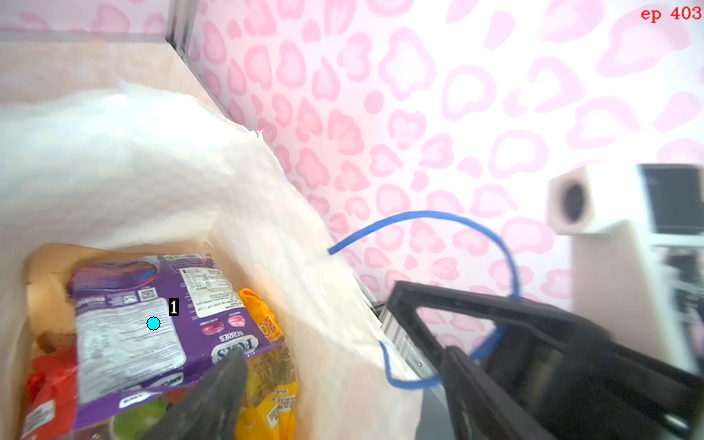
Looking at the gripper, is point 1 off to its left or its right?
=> Left.
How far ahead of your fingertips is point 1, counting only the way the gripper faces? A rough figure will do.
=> 9 cm.
